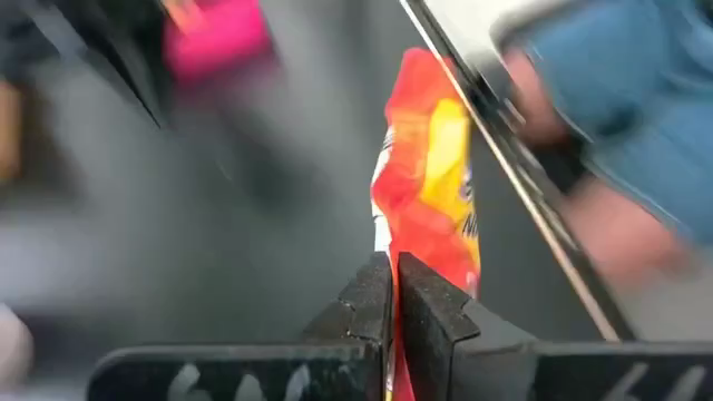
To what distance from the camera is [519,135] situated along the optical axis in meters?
0.380

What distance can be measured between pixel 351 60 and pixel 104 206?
1.124 feet

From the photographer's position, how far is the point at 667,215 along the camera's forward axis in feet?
1.677

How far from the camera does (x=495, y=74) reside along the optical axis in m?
0.359

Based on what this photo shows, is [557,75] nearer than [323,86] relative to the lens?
No

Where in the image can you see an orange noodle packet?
(429, 183)

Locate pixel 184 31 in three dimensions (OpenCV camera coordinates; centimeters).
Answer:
(-19.9, -19.6, 40.6)

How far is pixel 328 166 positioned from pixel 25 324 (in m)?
0.365

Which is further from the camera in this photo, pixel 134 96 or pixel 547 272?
pixel 547 272

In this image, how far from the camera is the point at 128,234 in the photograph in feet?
1.323

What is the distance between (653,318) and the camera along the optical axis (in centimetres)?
32.1

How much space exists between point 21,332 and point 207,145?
0.270 m

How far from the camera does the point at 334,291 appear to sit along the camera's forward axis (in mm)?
356

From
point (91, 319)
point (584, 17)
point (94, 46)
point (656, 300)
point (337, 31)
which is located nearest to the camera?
point (94, 46)

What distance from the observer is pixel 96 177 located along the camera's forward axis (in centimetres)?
43.4

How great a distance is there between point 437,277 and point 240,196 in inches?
13.87

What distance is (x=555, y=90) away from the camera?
594mm

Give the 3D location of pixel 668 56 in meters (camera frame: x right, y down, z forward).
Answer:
(0.473, -0.226, 0.546)
